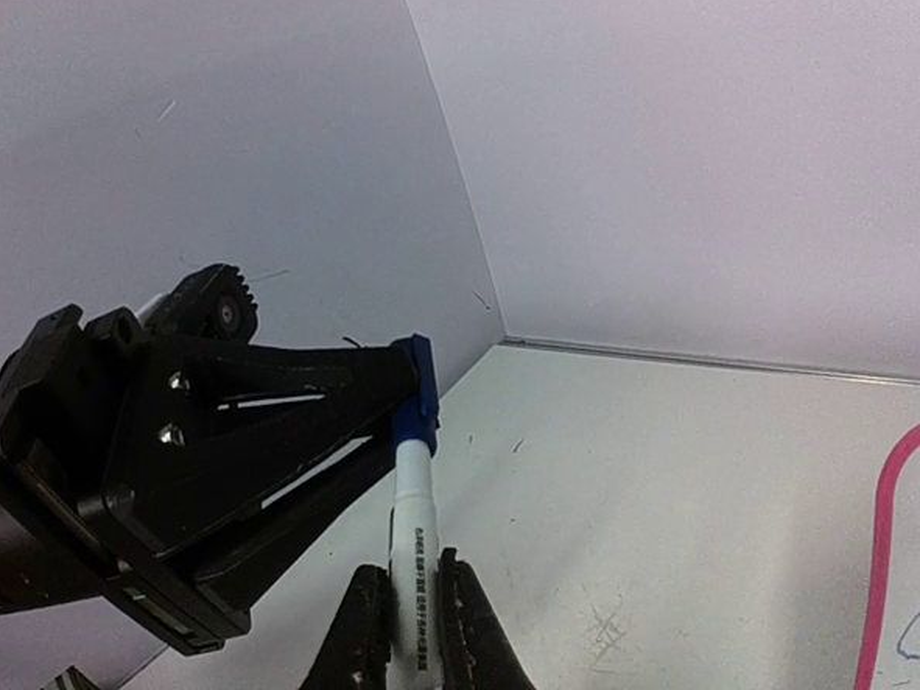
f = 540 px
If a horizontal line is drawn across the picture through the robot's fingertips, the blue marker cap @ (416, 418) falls above it.
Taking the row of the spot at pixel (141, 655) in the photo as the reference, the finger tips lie above it.
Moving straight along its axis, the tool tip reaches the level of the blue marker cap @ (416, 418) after 0.048 meters.
